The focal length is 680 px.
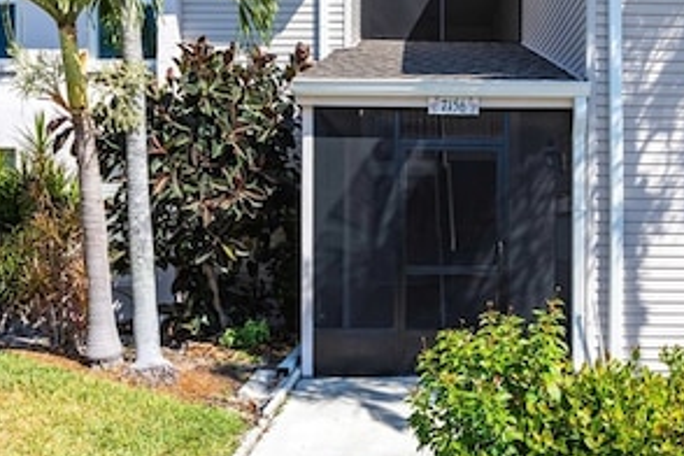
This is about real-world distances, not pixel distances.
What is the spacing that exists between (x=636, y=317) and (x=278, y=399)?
379 centimetres

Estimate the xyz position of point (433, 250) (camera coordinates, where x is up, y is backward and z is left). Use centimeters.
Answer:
(-24, -721, -102)

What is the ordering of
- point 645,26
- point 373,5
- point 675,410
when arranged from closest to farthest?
1. point 675,410
2. point 645,26
3. point 373,5

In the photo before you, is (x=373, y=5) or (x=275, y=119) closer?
(x=275, y=119)

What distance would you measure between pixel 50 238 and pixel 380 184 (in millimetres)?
3506

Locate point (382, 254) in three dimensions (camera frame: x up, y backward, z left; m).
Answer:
(-0.29, -7.27, -0.48)

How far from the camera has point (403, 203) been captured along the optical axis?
7222mm

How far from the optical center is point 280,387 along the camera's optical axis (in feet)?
22.6

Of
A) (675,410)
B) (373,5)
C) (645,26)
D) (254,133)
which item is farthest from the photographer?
(373,5)

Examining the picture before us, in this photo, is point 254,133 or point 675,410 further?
point 254,133

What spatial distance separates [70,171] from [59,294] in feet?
7.19

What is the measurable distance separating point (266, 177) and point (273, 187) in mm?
141

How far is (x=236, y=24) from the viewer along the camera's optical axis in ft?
32.4

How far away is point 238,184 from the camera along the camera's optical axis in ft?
26.8

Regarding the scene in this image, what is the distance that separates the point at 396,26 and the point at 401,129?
388 centimetres

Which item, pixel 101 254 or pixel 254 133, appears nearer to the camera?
pixel 101 254

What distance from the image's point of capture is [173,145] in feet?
27.1

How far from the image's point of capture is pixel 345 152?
7310mm

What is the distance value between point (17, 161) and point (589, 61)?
778 centimetres

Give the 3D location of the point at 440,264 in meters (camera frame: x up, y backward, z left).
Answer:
(-0.39, -7.20, -1.10)

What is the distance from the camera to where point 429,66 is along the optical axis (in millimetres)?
8272

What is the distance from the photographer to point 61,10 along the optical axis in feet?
21.7

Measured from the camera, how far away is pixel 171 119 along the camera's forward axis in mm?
8297
